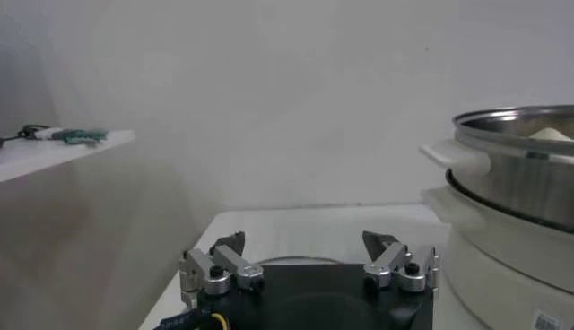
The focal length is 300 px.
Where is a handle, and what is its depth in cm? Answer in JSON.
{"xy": [457, 157], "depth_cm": 29.8}
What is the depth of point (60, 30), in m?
0.617
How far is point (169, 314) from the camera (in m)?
0.381
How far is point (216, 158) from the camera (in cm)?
67.2
